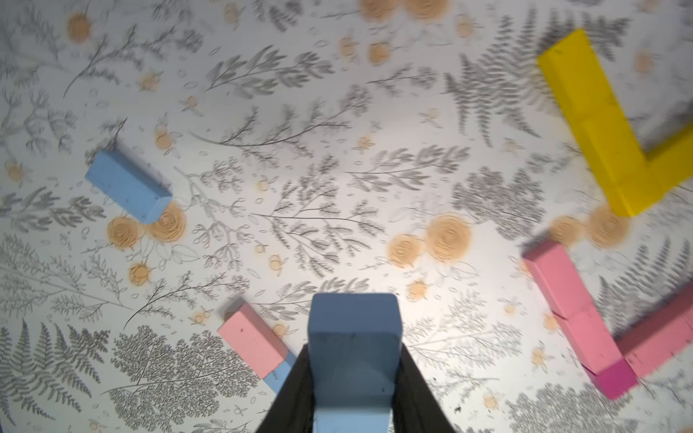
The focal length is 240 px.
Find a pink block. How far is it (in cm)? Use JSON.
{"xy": [244, 331], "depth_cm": 21.9}
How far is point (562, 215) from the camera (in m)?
0.220
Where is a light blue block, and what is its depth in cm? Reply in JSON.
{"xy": [114, 175], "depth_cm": 20.3}
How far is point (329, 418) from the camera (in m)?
0.080
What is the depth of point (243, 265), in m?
0.227
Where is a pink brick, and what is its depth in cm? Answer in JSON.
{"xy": [585, 331], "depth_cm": 21.7}
